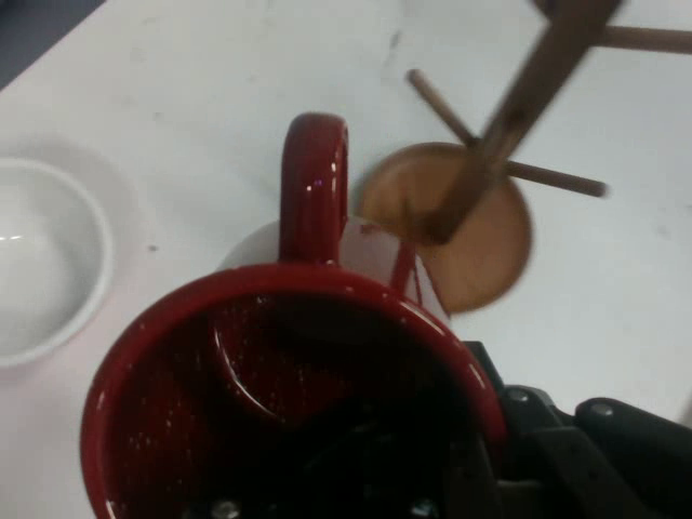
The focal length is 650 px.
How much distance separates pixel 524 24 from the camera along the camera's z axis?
60.9 centimetres

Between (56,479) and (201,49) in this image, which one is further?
(201,49)

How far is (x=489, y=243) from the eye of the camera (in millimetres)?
522

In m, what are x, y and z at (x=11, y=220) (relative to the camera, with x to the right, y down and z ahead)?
(-0.241, -0.028, 0.474)

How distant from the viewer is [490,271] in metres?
0.514

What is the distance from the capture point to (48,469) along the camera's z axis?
45.2cm

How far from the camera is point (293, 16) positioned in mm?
579

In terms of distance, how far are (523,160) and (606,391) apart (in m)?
0.203

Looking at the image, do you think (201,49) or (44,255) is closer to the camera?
(44,255)

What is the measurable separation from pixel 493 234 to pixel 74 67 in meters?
0.366

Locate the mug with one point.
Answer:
[291, 400]

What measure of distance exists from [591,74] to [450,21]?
13.8 centimetres

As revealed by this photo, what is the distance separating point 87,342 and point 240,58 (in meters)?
0.263

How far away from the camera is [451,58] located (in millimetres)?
589

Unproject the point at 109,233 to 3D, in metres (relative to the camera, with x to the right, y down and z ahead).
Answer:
(-0.168, -0.018, 0.466)

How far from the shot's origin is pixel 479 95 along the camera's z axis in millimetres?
581

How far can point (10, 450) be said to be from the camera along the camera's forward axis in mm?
454
